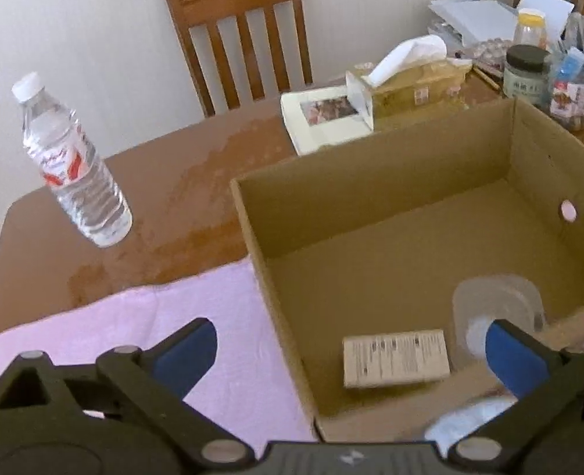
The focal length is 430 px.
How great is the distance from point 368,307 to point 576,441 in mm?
295

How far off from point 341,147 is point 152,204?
26.7cm

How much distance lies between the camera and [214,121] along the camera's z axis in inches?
24.19

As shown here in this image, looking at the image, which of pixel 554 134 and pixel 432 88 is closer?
pixel 554 134

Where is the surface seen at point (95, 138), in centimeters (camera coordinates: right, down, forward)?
(-60.4, -28.9, 119.5)

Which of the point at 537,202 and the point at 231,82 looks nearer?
the point at 537,202

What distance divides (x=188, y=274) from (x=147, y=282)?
0.150 ft

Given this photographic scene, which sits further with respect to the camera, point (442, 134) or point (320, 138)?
point (320, 138)

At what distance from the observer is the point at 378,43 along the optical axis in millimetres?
1248

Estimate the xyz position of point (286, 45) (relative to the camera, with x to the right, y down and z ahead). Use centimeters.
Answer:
(-2.7, -54.8, 115.7)

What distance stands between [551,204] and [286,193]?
0.810 feet

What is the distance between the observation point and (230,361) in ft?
1.109

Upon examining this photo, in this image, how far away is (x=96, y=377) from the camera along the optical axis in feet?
0.283

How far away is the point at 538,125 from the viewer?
0.335 m

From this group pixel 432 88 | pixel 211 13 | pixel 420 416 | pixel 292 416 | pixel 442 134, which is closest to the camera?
pixel 420 416

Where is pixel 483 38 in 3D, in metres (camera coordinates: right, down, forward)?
(0.472, -0.506, 0.930)

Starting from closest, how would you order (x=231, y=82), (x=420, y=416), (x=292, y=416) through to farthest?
(x=420, y=416) < (x=292, y=416) < (x=231, y=82)

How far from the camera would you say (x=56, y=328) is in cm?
39.2

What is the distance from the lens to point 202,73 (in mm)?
1136

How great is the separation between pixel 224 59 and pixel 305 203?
35.65 inches

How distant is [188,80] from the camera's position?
1.173 meters

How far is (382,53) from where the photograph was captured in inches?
49.99

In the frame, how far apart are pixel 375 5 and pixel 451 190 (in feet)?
3.299
